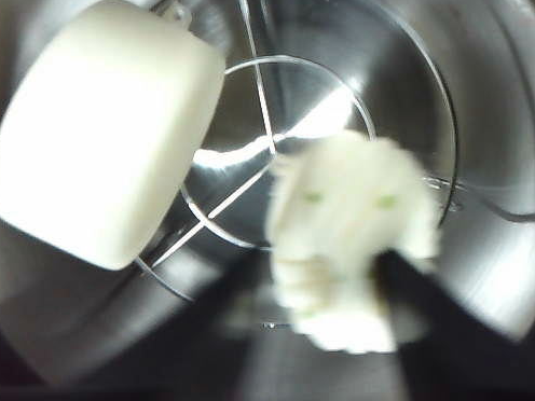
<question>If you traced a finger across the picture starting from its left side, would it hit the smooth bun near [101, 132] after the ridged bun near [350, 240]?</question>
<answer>No</answer>
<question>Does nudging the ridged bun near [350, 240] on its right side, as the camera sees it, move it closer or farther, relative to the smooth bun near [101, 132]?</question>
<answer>Closer</answer>
